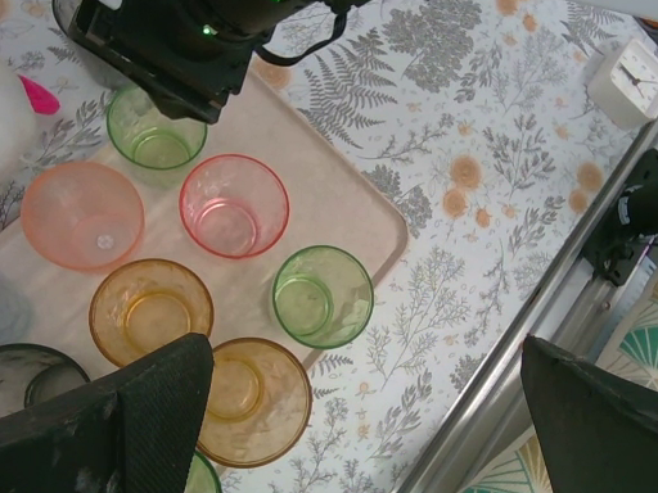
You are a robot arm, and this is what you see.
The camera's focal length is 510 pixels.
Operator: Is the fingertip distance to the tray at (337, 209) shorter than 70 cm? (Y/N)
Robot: Y.
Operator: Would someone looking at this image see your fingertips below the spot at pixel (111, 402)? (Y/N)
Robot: N.
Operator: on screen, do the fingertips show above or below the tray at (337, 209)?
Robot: Below.
